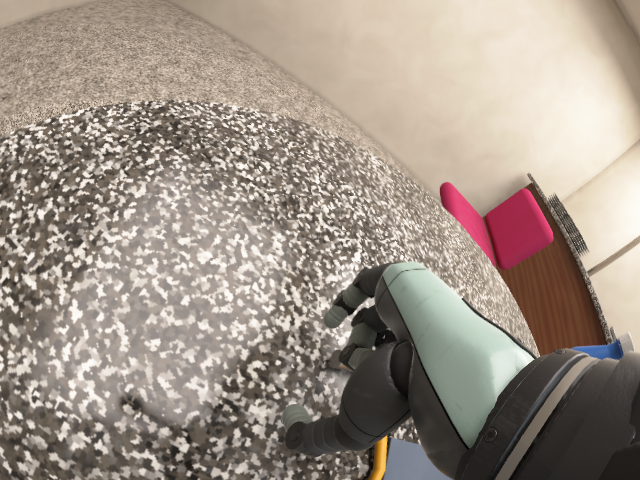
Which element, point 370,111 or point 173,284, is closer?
point 173,284

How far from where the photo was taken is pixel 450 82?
203.6cm

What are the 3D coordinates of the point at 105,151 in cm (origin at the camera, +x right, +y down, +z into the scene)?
(-17.9, -7.4, 18.2)

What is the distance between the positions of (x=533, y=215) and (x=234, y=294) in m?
1.675

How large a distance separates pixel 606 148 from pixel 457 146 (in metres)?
1.792

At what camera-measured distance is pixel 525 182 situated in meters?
2.390

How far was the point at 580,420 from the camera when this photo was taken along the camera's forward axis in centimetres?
3.0

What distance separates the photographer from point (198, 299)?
178 mm

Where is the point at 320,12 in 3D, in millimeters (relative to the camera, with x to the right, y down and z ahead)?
(4, -1953, 1899)

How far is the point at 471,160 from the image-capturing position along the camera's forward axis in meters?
2.452

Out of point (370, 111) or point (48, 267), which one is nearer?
point (48, 267)

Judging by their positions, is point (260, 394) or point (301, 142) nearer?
point (260, 394)

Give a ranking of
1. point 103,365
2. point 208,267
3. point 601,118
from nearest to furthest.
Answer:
1. point 103,365
2. point 208,267
3. point 601,118

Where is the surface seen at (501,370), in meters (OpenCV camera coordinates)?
(0.048, 0.035, 0.059)

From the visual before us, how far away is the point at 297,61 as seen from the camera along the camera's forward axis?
7.406 feet

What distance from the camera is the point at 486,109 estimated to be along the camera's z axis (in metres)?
2.082

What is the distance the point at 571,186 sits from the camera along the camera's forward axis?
2.202m

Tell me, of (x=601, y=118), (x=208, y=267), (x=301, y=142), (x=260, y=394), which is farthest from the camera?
(x=601, y=118)

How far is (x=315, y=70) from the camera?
228.4cm

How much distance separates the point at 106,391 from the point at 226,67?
2.286 m

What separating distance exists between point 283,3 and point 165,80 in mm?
1387

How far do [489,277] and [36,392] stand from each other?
692 mm

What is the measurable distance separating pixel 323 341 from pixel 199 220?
5.45 inches
